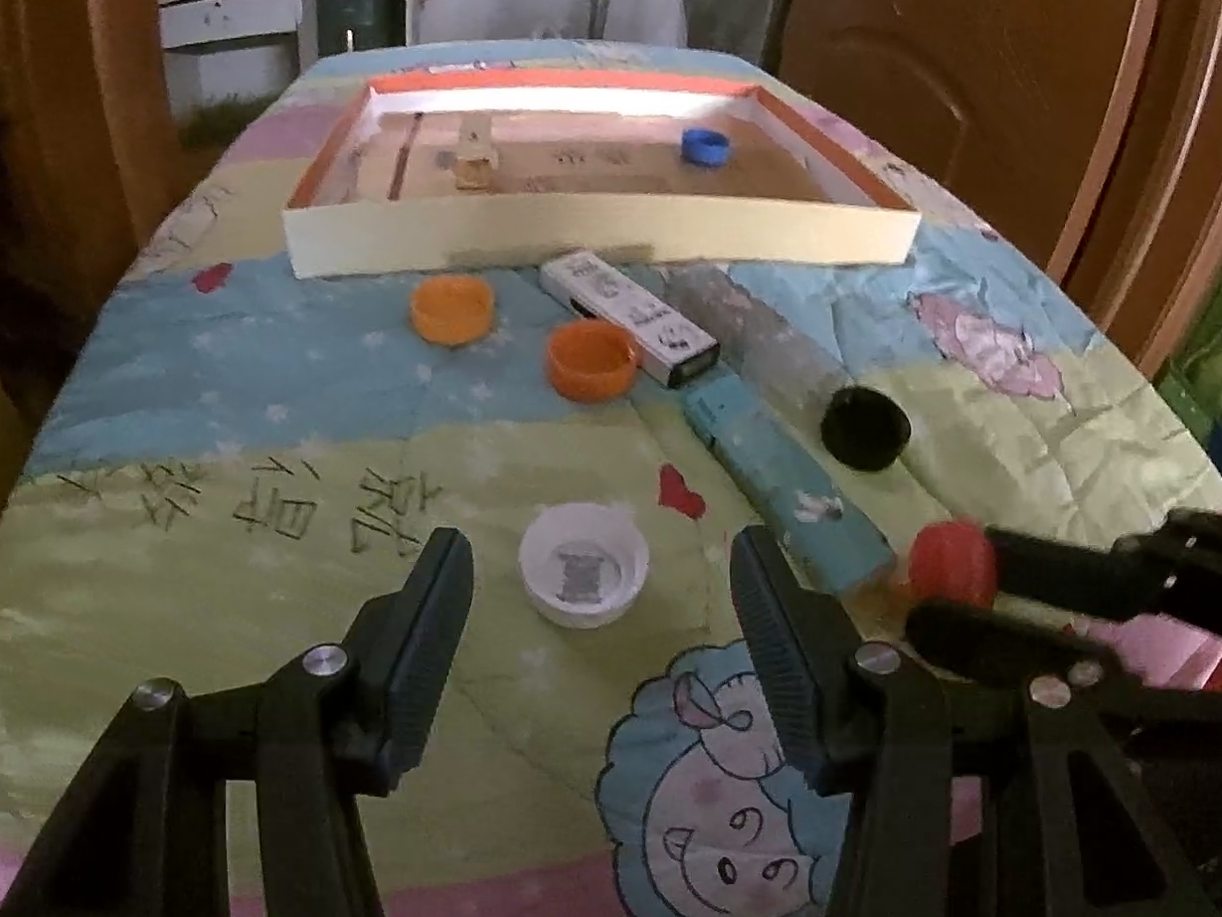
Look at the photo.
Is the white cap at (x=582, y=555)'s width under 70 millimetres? yep
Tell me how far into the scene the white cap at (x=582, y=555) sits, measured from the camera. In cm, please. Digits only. 15.1
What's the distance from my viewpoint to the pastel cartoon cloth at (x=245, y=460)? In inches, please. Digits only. 6.4
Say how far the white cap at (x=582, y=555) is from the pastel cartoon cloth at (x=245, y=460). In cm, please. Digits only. 10.6
